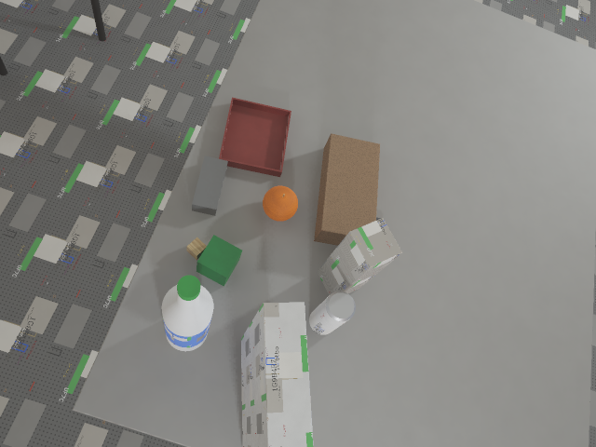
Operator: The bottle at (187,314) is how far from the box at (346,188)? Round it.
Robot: 46 cm
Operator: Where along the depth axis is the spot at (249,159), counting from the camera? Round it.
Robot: 108 cm
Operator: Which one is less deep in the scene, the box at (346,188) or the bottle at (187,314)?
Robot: the bottle
